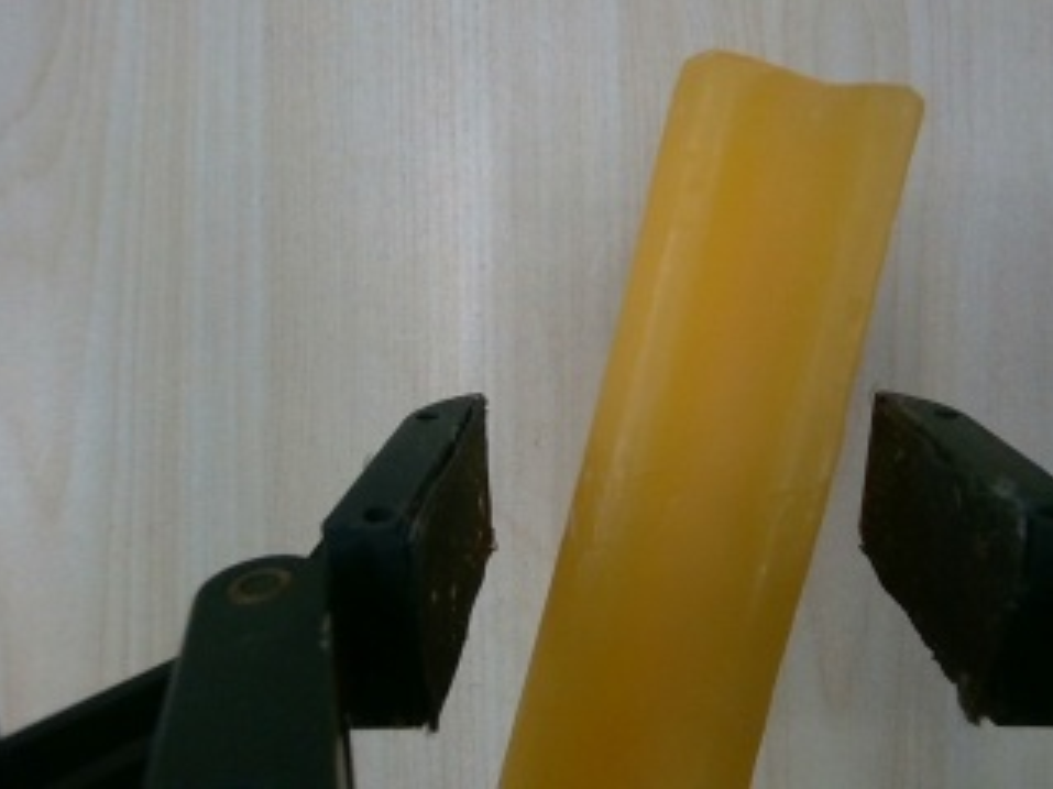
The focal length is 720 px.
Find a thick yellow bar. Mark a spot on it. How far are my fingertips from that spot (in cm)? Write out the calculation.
Where the fingertips would meet: at (682, 441), depth ≈ 11.4 cm
Thick yellow bar: at (787, 146), depth ≈ 9.0 cm
Ahead = object depth - fingertip depth = 9.0 - 11.4 = -2.4 cm
Right of the fingertips ≈ 1.1 cm
Down from the fingertips ≈ -3.8 cm
Total distance = √(ahead² + right² + down²) = √((-2.4)² + 1.1² + (-3.8)²) = 4.6 cm
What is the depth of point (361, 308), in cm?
16.3
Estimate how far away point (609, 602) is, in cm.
9.1
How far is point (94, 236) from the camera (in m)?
0.17
